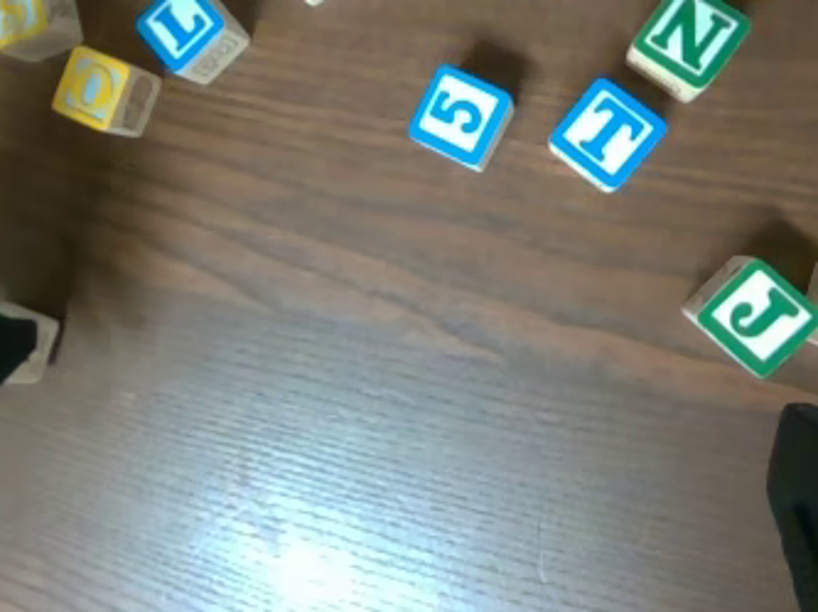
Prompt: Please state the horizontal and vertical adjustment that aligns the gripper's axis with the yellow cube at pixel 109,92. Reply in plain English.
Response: The sideways and vertical offset from the gripper's axis to the yellow cube at pixel 109,92 is 9.9 centimeters to the left and 2.7 centimeters down.

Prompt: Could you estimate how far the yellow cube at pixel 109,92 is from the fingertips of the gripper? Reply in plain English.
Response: The Euclidean distance from the gripper fingertips to the yellow cube at pixel 109,92 is 27.3 centimeters.

